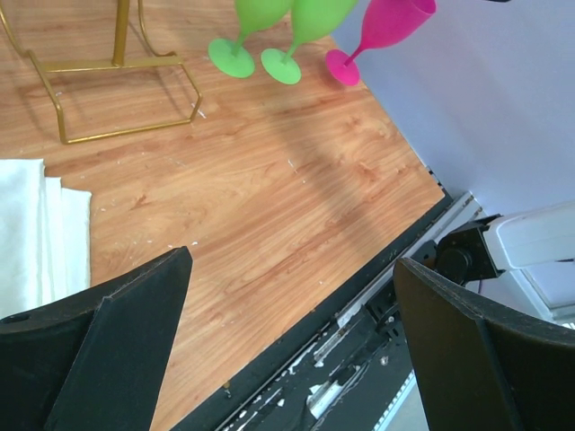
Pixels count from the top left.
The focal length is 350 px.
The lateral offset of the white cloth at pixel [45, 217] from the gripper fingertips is 220 millimeters left.
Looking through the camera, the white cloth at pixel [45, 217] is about 306 millimeters away.
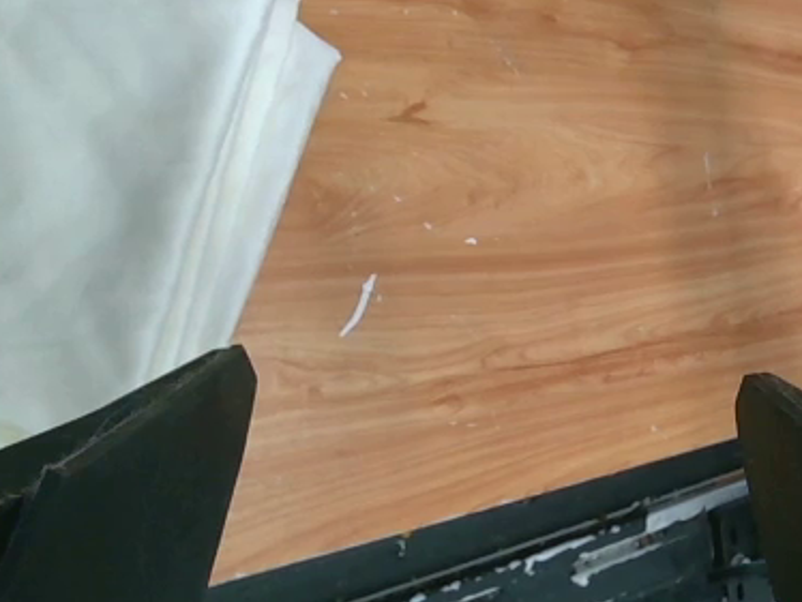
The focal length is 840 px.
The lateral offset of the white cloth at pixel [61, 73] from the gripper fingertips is 169 millimeters left.
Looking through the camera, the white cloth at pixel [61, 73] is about 316 millimeters away.
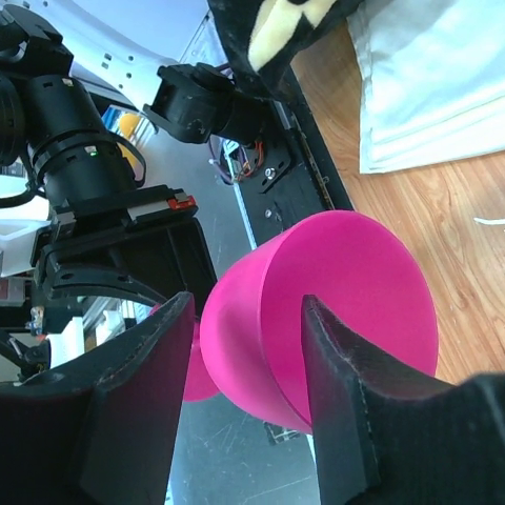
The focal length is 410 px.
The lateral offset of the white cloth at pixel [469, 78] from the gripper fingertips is 170 millimeters right.
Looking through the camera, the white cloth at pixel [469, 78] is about 324 millimeters away.
